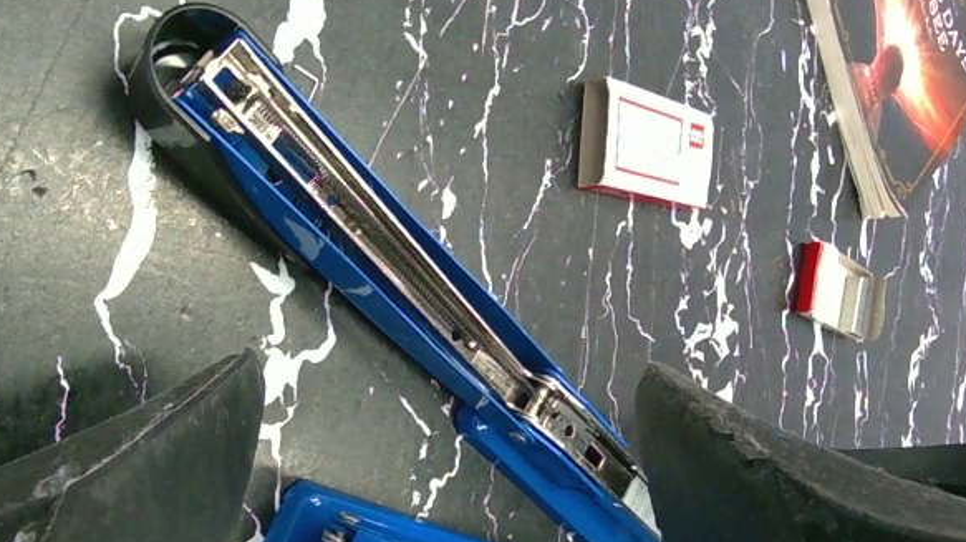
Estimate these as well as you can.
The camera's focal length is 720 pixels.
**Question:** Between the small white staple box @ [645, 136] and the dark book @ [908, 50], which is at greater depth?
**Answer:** That would be the dark book.

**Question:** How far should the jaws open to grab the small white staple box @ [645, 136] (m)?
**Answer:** Approximately 0.041 metres.

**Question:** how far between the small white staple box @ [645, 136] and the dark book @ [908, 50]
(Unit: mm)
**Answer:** Looks like 272 millimetres.

